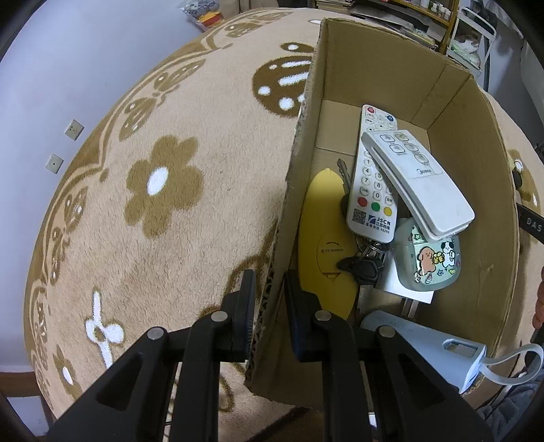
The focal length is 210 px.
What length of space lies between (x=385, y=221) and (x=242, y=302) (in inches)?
4.78

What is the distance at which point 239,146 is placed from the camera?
20.4 centimetres

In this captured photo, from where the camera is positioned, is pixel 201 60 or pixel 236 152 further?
pixel 201 60

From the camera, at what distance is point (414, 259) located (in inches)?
4.45

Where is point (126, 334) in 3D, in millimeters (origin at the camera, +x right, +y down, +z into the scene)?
(-163, 129, 173)

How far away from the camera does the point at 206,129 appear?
0.218m

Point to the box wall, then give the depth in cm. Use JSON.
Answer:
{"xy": [295, 163], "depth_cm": 8.4}

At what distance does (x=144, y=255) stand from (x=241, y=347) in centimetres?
17.5

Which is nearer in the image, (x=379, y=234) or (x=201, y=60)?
(x=379, y=234)

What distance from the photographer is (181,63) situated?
0.962 feet

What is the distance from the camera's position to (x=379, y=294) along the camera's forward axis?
15.6 cm

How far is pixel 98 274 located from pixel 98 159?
0.653 ft

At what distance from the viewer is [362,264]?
0.498 ft

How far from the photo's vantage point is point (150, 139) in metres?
0.233

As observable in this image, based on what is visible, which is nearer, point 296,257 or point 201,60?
point 296,257

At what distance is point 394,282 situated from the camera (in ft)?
0.438

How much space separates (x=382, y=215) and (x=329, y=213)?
0.046 metres

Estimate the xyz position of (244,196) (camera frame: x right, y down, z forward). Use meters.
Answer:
(-0.022, -0.023, 0.190)
